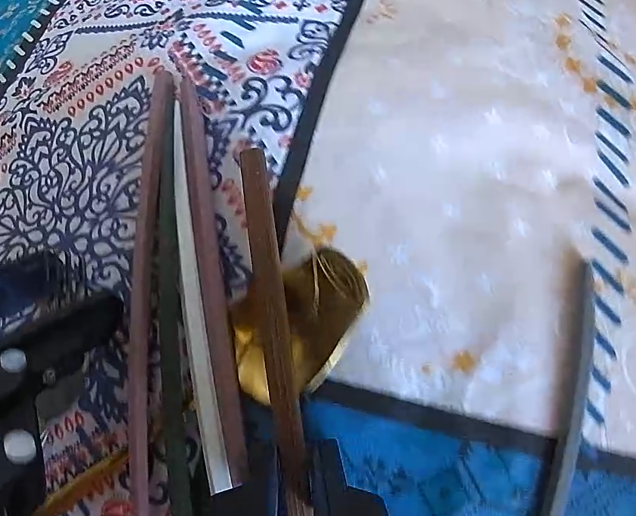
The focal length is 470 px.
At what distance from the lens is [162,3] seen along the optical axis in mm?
195

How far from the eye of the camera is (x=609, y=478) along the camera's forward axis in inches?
4.18

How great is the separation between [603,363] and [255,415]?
0.341 ft

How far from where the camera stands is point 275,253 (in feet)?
0.415

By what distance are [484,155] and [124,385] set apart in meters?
0.137

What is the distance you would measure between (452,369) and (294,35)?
13.7 centimetres

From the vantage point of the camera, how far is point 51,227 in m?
0.160

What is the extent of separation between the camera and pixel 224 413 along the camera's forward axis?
0.394 ft

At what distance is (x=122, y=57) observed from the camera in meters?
0.180

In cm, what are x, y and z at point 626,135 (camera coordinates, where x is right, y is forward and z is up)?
(11.0, 13.8, 4.9)

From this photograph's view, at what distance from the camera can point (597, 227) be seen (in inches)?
5.14

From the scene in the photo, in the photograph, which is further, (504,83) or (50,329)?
(504,83)

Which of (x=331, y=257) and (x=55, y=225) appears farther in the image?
(x=55, y=225)

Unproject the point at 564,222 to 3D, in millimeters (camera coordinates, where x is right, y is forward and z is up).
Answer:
(77, 133, 14)

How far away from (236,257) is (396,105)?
0.242ft

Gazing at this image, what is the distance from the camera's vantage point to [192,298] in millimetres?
132

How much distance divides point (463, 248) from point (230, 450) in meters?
0.089

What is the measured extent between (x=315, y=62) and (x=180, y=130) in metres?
0.054

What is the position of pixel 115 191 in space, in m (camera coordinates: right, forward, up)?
(-0.073, 0.160, 0.026)

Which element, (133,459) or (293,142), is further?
(293,142)

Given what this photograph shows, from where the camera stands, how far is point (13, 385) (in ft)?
0.285
